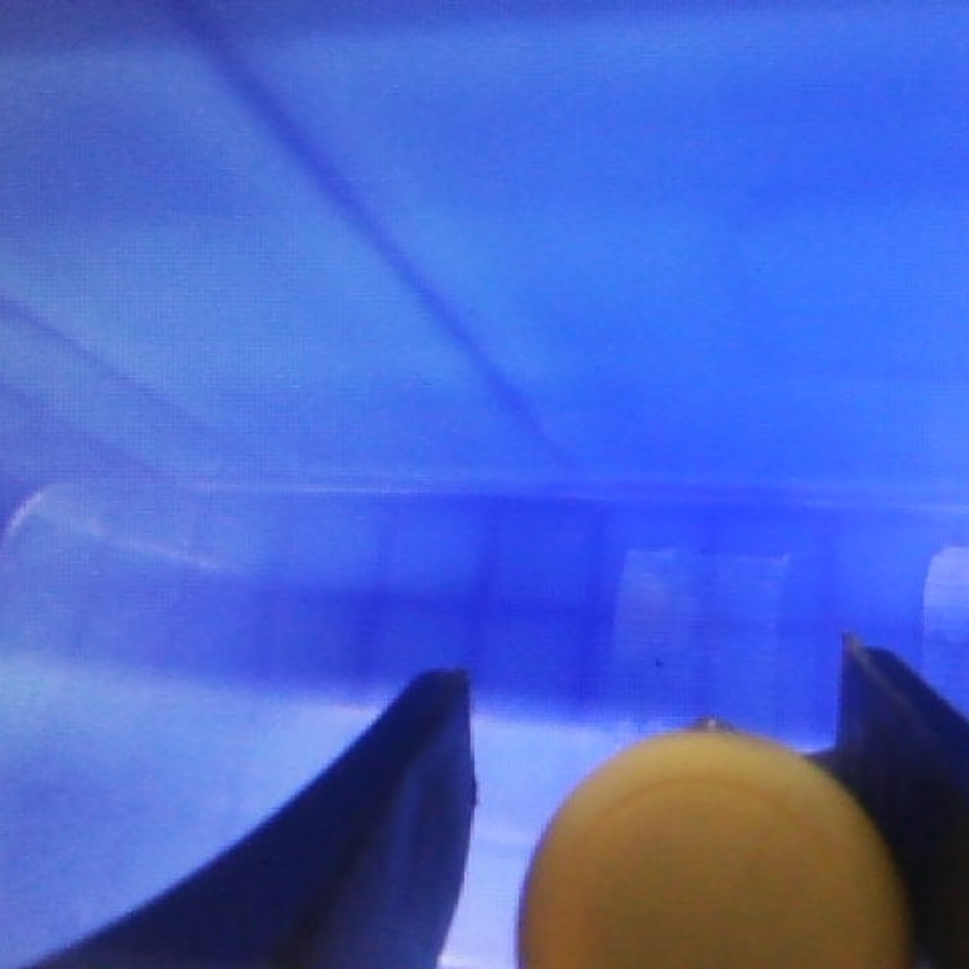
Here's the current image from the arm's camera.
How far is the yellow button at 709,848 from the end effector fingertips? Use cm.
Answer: 2cm.
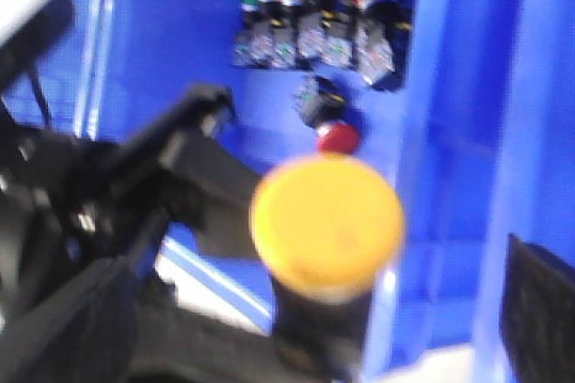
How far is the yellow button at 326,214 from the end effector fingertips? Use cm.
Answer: 4cm.
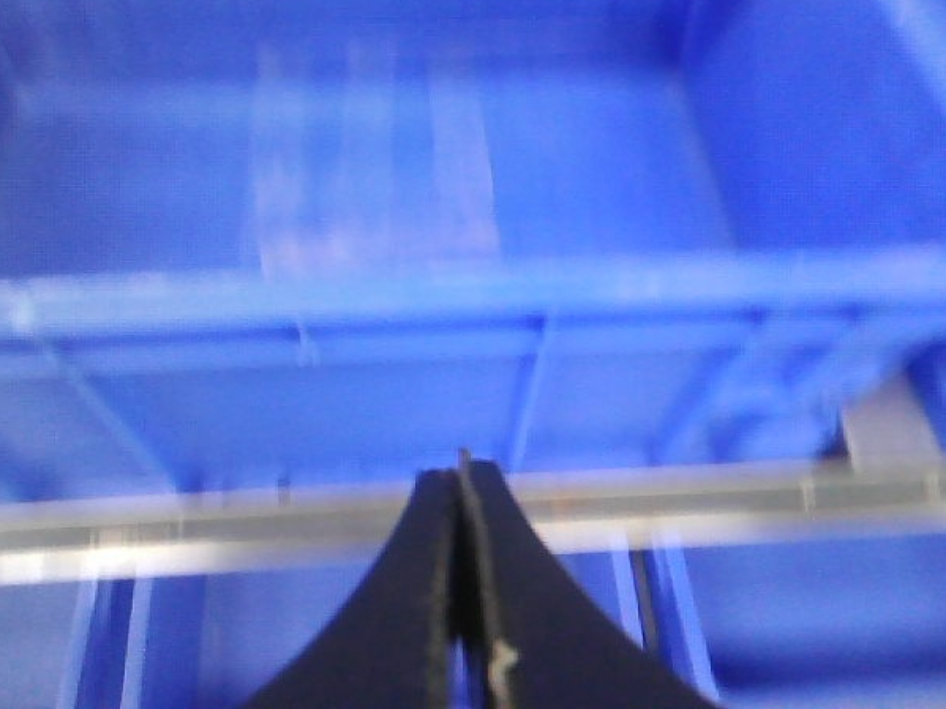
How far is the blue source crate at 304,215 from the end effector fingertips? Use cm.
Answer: 34cm.
